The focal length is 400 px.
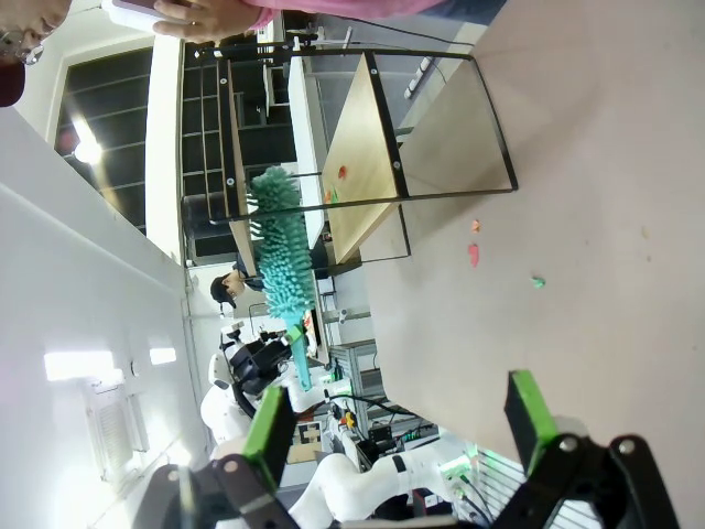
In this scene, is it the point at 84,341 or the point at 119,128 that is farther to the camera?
the point at 119,128

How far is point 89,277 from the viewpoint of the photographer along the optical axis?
272.6 centimetres

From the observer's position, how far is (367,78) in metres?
0.451

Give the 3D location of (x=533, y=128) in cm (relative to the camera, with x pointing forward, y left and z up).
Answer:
(40.2, -21.3, 16.9)

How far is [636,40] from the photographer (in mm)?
228

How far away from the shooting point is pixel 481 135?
0.507 meters

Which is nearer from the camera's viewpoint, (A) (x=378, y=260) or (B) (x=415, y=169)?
(B) (x=415, y=169)

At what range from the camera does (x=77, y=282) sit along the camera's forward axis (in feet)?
8.306

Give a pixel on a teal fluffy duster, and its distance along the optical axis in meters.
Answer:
(280, 248), 0.686 meters

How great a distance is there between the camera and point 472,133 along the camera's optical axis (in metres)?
0.532

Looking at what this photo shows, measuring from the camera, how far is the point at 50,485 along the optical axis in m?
1.612

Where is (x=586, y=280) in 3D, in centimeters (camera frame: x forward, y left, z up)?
(35.8, -24.4, -0.4)

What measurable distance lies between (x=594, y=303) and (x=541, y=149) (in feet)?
0.585

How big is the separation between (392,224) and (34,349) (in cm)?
226.3

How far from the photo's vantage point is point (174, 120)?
489.7 centimetres

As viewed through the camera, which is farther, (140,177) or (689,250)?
(140,177)

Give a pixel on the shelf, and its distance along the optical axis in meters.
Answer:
(362, 132), 0.497 meters

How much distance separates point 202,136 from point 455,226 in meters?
5.478

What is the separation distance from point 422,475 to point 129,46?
20.921 ft
